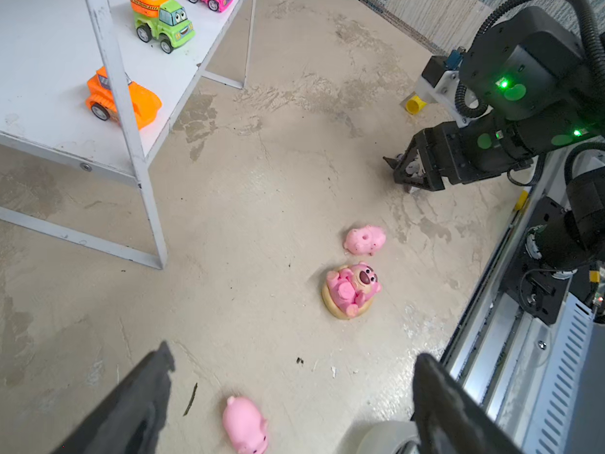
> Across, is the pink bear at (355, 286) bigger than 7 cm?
No.
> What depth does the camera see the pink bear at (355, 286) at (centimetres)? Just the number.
35.4
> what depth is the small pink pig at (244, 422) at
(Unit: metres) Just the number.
0.278
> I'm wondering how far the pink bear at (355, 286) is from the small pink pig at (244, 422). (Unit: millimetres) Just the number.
158
